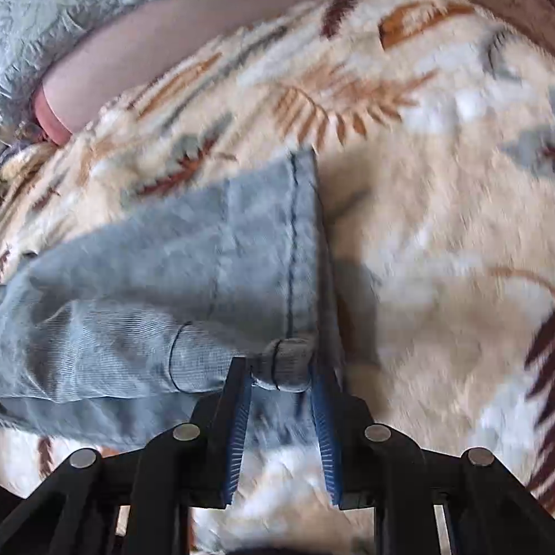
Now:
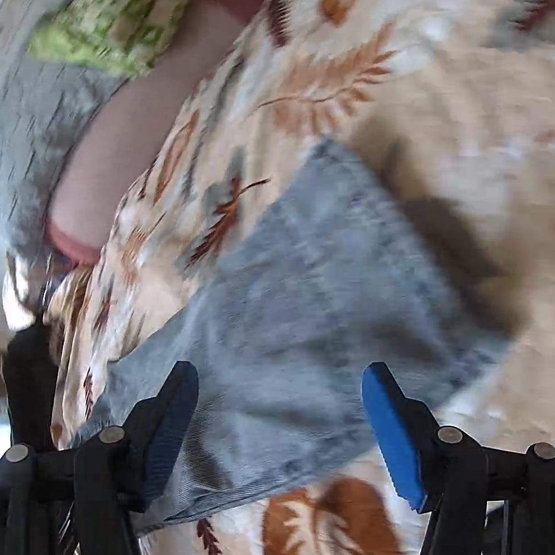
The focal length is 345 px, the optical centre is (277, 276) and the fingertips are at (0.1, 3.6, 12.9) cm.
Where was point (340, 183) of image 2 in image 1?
[289, 195]
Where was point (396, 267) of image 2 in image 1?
[284, 306]
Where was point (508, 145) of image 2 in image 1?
[459, 256]
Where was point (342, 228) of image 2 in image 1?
[265, 237]
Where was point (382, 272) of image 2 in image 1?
[271, 301]
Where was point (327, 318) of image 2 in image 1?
[209, 306]
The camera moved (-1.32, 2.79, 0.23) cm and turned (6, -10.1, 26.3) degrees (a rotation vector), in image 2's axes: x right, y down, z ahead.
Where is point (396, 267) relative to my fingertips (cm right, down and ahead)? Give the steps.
In image 1: (284, 306)
Lens distortion: small
Without the rotation = (284, 306) rotated by (-6, 10.1, -26.3) degrees = (366, 322)
Disparity in y = 322 - 267 = 55 px
Pixels from centre = 322 - 276 = 46 px
Depth = (focal length * move down - pixels from centre * move ahead) / disparity = (345 * 2.79 - 46 * 0.23) / 55 = (962.55 - 10.58) / 55 = 951.97 / 55 = 17.3 cm
Right of the camera ~ 6.2 cm
Down from the camera ~ -0.5 cm
Offset = (right, down, depth) - fingertips = (6.2, -0.5, 17.3) - (0.1, 3.6, 12.9) = (6.1, -4.1, 4.4) cm
Between the fingers? no
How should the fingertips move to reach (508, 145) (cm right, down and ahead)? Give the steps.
In image 1: (459, 256)
Lens distortion: too large to triangulate
Depth by eye ~ 14.2 cm
Right of the camera ~ 12.2 cm
Down from the camera ~ -7.0 cm
Offset = (right, down, depth) - fingertips = (12.2, -7.0, 14.2) - (0.1, 3.6, 12.9) = (12.1, -10.6, 1.3) cm
Between the fingers? no
